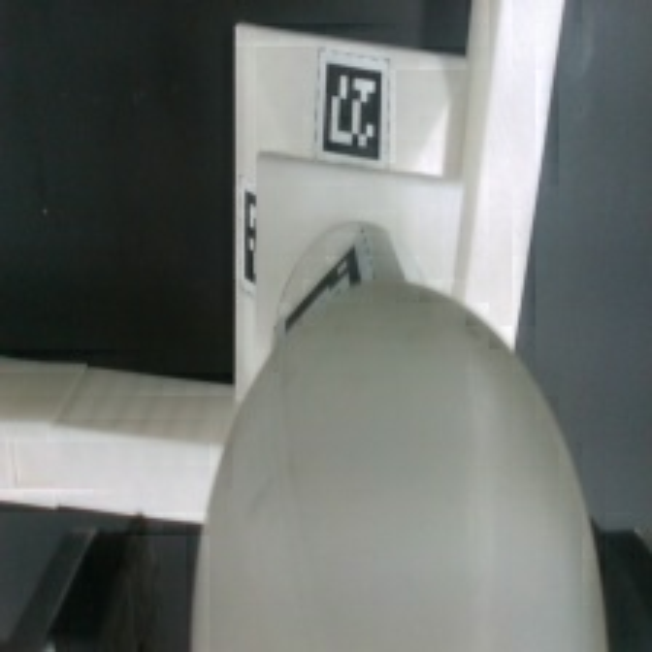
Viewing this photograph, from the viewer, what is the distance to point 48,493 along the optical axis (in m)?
0.179

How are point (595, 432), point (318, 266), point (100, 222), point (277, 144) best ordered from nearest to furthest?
point (318, 266), point (277, 144), point (100, 222), point (595, 432)

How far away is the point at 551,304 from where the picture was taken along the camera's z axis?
200 mm

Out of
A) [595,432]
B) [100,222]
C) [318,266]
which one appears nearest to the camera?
[318,266]

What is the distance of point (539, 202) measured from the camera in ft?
0.623

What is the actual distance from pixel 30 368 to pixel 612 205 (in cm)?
24.8

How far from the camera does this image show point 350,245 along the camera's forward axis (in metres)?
0.111

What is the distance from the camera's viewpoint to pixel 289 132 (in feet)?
0.551

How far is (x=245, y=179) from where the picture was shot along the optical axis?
17.4cm

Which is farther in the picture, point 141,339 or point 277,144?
point 141,339

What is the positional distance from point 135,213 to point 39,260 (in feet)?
0.140

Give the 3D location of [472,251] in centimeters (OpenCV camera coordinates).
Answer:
(5.1, -1.4, 16.5)

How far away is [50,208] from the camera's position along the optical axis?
0.188 meters

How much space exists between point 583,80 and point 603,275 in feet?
0.160

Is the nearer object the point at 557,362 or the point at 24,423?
the point at 24,423

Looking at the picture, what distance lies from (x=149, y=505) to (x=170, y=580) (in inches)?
2.21

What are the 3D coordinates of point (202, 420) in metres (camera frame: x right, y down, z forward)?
(-0.052, 0.023, 0.188)

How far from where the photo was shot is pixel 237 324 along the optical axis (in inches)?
7.25

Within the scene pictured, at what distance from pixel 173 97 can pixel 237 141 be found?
2.9cm

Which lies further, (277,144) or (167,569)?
(167,569)

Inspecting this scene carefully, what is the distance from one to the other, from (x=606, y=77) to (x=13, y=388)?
0.246 meters

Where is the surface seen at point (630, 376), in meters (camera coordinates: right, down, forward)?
(0.135, 0.014, 0.208)

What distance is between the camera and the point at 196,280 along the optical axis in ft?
0.638
